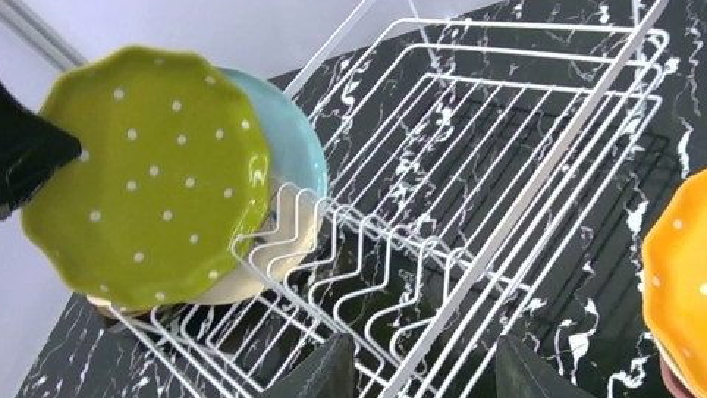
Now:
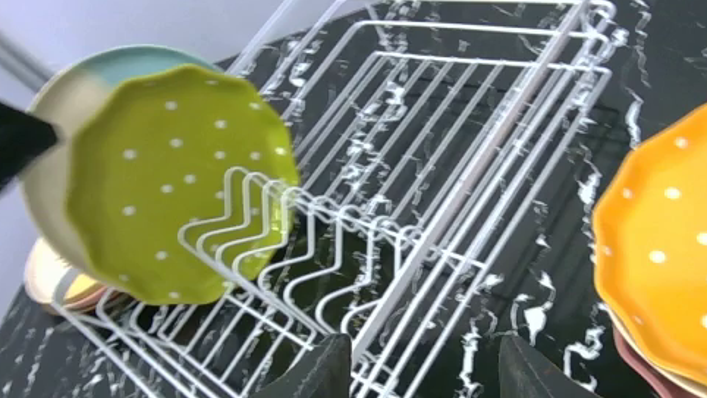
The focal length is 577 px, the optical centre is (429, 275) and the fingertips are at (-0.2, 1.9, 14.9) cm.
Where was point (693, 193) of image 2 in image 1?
out of view
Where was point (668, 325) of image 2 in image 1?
out of view
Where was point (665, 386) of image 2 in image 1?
out of view
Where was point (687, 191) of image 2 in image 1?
out of view
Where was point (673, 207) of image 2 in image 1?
out of view
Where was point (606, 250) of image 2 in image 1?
[654, 280]
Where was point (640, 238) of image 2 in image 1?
[689, 270]
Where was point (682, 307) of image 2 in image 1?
out of view
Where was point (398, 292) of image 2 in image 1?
[448, 314]
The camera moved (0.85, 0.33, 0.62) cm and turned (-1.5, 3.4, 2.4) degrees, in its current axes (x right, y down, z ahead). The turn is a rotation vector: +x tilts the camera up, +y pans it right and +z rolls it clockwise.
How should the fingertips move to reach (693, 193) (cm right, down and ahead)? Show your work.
Match in image 1: out of view, so can't triangulate
Estimated depth ≈ 33.8 cm
Right of the camera = (x - centre x) × depth / focal length = (693 - 429) × 33.8 / 577 = 15.5 cm
Down from the camera = (y - centre y) × depth / focal length = (193 - 275) × 33.8 / 577 = -4.8 cm
Offset = (right, down, depth) - fingertips = (15.5, -4.8, 33.8) - (-0.2, 1.9, 14.9) = (15.7, -6.7, 18.9) cm
Between the fingers? no
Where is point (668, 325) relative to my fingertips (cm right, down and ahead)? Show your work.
Match in image 1: out of view, so can't triangulate
Estimated depth ≈ 30.4 cm
Right of the camera = (x - centre x) × depth / focal length = (668 - 429) × 30.4 / 577 = 12.6 cm
Down from the camera = (y - centre y) × depth / focal length = (325 - 275) × 30.4 / 577 = 2.6 cm
Offset = (right, down, depth) - fingertips = (12.6, 2.6, 30.4) - (-0.2, 1.9, 14.9) = (12.8, 0.7, 15.5) cm
Between the fingers? no
